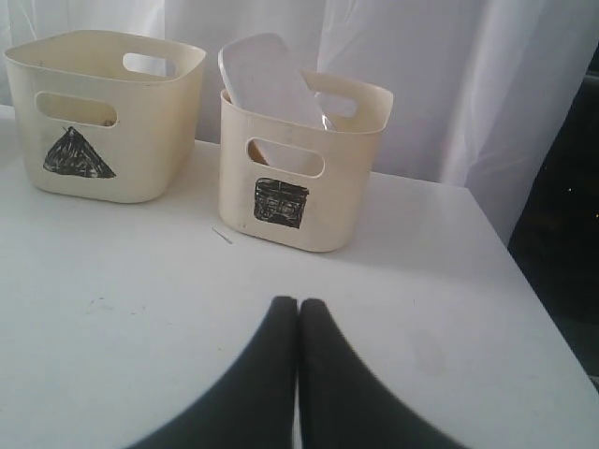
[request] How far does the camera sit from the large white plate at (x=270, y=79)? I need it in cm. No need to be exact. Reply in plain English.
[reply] From the lens, the large white plate at (x=270, y=79) is about 60cm away.
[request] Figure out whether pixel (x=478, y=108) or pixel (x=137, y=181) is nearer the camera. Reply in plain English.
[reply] In this photo, of pixel (x=137, y=181) and pixel (x=478, y=108), the one closer to the camera is pixel (x=137, y=181).
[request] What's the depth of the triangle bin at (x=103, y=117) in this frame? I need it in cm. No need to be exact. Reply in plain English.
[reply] The triangle bin at (x=103, y=117) is at a depth of 54cm.
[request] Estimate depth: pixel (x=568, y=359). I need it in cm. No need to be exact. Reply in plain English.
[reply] The z-distance from the camera to pixel (x=568, y=359) is 44cm.
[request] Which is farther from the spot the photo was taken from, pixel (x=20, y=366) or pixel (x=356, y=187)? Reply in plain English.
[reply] Seen from the camera, of pixel (x=20, y=366) and pixel (x=356, y=187) the further one is pixel (x=356, y=187).
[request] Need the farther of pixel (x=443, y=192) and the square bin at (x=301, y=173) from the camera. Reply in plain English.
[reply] When pixel (x=443, y=192) and the square bin at (x=301, y=173) are compared by camera distance, the farther is pixel (x=443, y=192).
